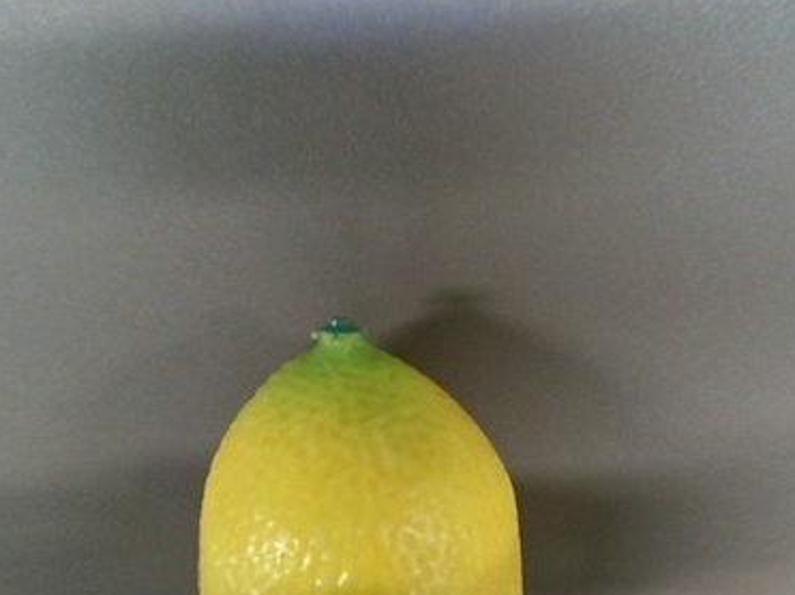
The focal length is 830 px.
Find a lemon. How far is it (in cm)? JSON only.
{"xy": [358, 521], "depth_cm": 13.9}
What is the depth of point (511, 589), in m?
0.160
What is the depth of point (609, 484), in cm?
19.3
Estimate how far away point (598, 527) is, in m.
0.198
